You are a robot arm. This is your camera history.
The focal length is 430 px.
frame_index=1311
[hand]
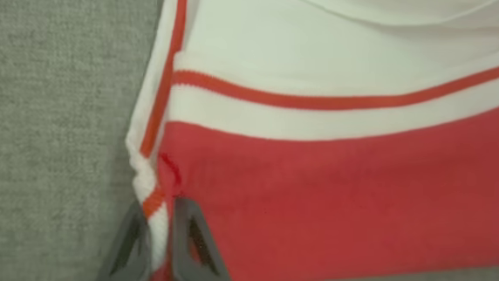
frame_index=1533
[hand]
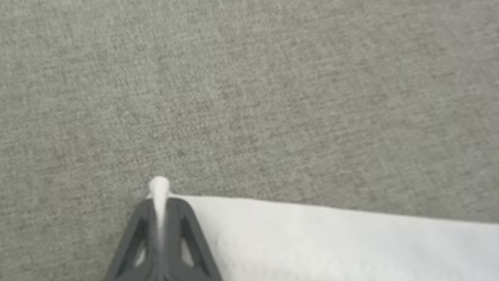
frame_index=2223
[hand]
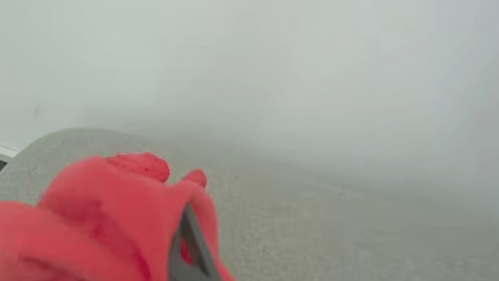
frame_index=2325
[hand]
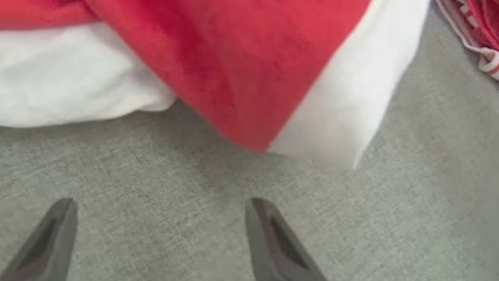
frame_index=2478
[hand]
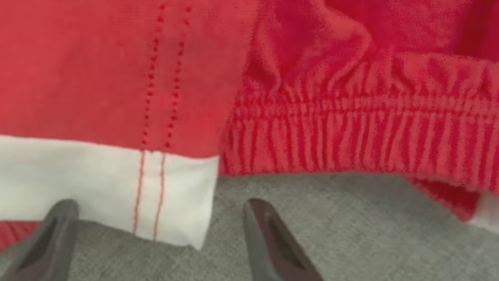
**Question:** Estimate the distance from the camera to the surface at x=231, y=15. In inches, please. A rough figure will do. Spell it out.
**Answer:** Three inches.

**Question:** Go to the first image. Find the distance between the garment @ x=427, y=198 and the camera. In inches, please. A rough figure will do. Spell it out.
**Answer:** Five inches.

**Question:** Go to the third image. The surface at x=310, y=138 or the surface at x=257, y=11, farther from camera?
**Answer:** The surface at x=310, y=138.

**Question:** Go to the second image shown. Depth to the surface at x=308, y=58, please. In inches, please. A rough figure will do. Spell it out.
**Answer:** Four inches.

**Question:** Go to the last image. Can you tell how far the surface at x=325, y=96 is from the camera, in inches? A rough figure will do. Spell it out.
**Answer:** Four inches.

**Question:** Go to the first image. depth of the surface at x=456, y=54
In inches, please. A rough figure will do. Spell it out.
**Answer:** Six inches.

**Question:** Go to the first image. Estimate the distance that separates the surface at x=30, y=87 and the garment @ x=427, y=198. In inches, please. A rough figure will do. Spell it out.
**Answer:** Four inches.

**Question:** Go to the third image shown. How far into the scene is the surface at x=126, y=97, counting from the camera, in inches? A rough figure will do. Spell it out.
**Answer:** Twenty-one inches.

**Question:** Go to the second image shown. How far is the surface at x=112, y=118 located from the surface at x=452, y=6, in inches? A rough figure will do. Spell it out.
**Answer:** Four inches.

